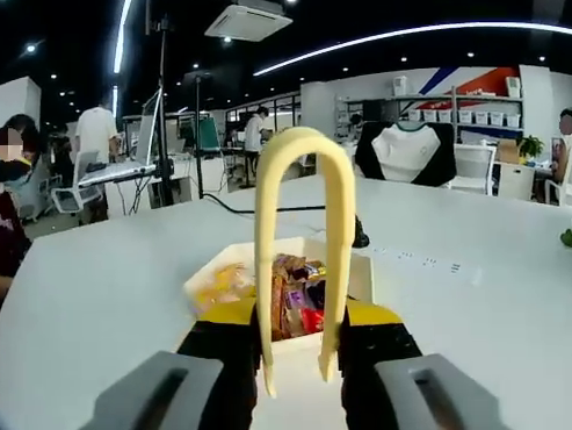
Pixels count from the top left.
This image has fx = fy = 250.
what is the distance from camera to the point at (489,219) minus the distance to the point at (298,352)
The point at (489,219) is farther by 9.3 in.

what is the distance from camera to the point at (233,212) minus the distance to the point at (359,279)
The point at (233,212) is farther by 13.2 in.

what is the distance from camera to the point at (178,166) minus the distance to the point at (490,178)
The point at (178,166) is farther by 20.7 in.

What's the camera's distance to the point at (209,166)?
Maybe 78.7 in.

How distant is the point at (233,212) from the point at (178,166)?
Around 67.5 in.

